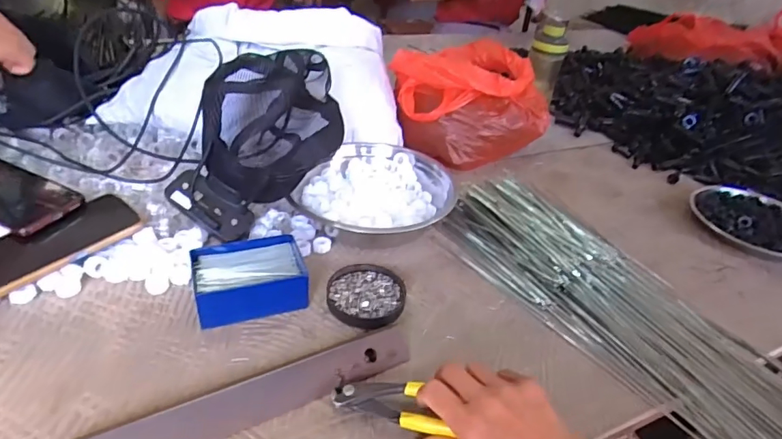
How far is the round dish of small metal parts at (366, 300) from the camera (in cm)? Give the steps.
Edge pixels: (326, 296), (406, 296)
Real size ≈ 8.8 cm
Size in the image = 406 - 326 = 80 px
Focal length ≈ 480 px
Depth = focal length * real size / size in the image = 480 * 8.8 / 80 = 52.8 cm
